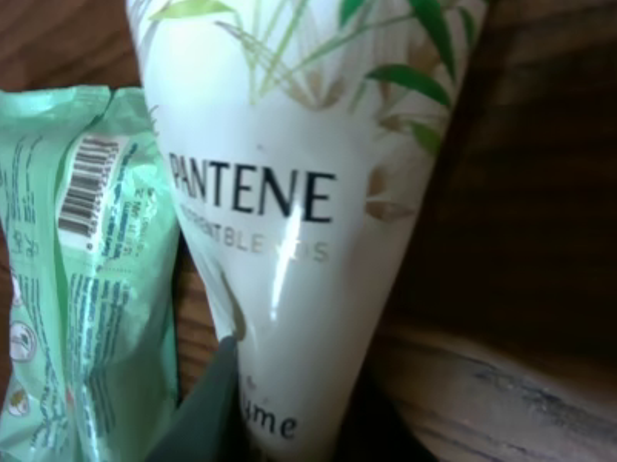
Right now, the teal packet at pixel (74, 164) is 0.076m from the gripper tips.
